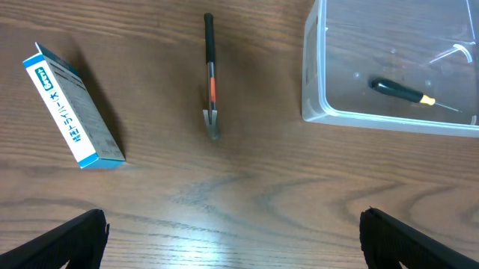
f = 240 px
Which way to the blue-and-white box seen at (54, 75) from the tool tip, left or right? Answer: left
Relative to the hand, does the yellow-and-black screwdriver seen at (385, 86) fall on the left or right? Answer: right
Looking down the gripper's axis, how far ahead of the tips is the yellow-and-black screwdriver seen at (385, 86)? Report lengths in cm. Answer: 28.6 cm
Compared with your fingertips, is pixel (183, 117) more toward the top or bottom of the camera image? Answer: top
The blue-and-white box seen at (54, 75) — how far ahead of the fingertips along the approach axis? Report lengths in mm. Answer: 187 mm
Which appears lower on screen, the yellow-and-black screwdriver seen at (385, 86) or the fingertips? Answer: the fingertips
